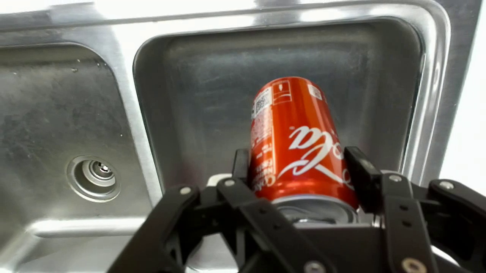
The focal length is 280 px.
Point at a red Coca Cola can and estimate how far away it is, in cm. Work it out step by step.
Location: (300, 113)
Opposite edges: (250, 170), (339, 142)
Span in pixels = sqrt((339 - 250)^2 + (170 - 142)^2) = 93 px
Physical span: about 4.8 cm
Depth = focal length * physical span / span in pixels = 280 * 4.8 / 93 = 14.5 cm
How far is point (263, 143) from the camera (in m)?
0.141
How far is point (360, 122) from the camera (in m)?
0.483
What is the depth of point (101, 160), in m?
0.557
